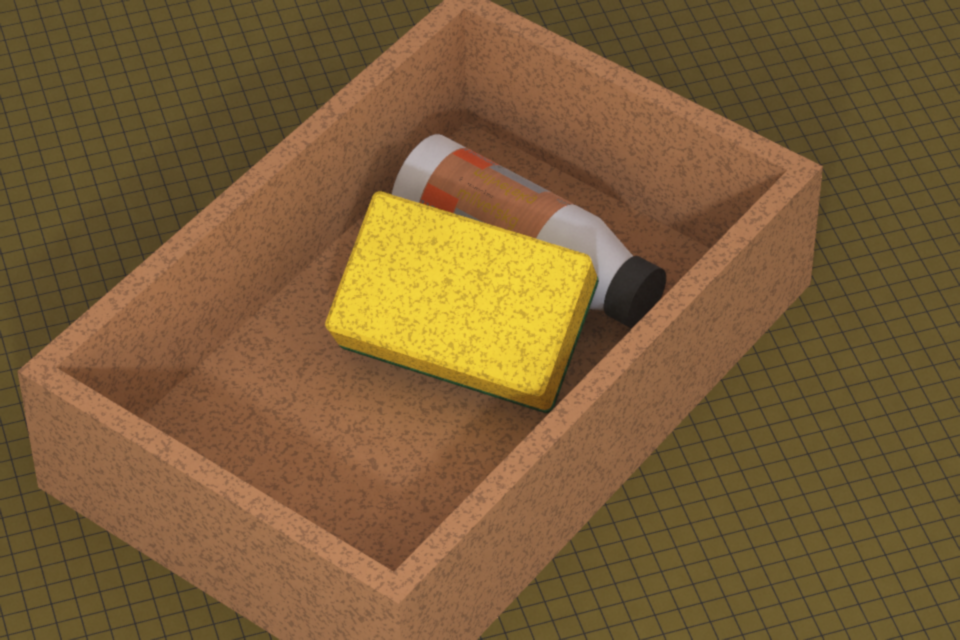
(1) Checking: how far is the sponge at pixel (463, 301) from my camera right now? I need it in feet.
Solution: Around 4.3 feet.
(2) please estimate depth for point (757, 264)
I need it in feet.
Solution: 4.3 feet, roughly.
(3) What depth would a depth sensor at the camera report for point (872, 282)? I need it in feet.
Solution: It's roughly 4.5 feet from the lens.
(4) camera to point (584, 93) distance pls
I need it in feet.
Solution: 4.5 feet, roughly.
